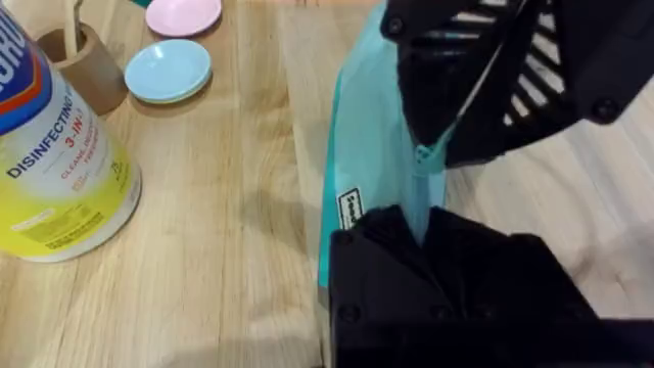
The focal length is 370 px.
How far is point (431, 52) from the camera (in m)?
0.144
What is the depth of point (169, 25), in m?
0.390
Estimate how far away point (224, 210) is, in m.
0.291
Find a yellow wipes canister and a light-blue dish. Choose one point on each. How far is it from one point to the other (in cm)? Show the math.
Yellow wipes canister: pixel (56, 153), depth ~ 21.1 cm
Light-blue dish: pixel (168, 70), depth ~ 35.2 cm
Gap across the image ~ 9.2 cm
Depth gap = 35.2 - 21.1 = 14.1 cm
Straight-line distance = sqrt(gap across the image**2 + depth gap**2) = sqrt(9.2**2 + 14.1**2) = 16.8 cm
